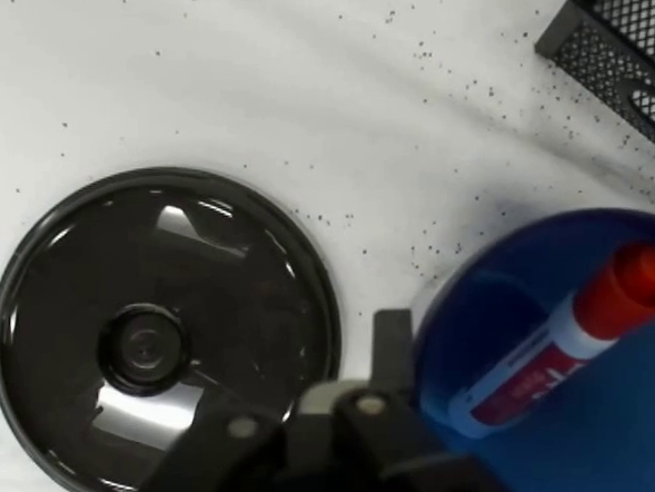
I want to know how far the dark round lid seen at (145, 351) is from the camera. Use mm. 289 mm
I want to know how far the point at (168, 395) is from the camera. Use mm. 289 mm
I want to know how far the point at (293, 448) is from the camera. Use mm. 121 mm
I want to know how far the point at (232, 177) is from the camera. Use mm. 293 mm
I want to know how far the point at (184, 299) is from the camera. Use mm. 289 mm
